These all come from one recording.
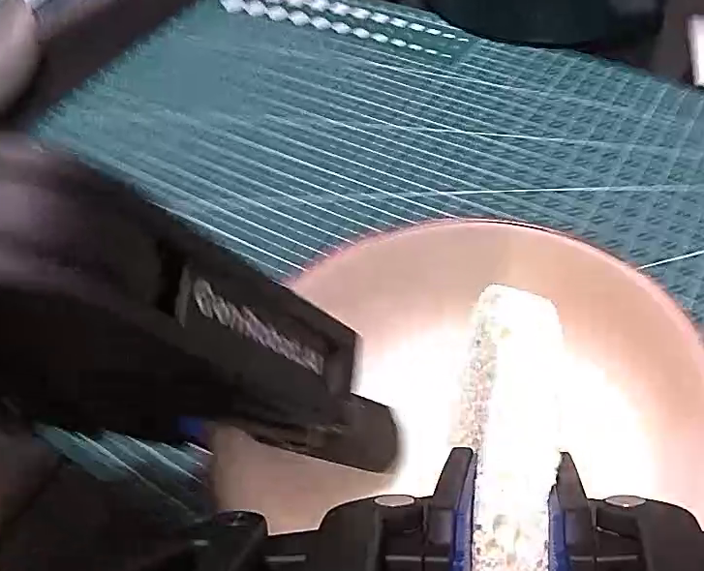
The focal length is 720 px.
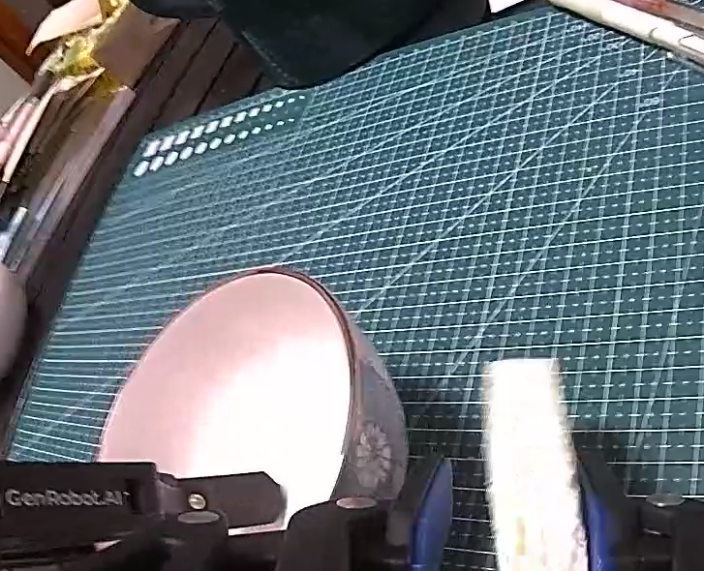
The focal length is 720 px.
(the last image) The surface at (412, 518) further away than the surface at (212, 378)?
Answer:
No.
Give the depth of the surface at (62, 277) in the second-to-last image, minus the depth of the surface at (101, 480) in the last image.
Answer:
-100mm.
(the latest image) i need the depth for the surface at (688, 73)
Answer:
260mm.
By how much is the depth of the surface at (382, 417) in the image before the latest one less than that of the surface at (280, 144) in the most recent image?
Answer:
250mm.
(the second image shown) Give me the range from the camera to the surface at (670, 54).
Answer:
269mm.
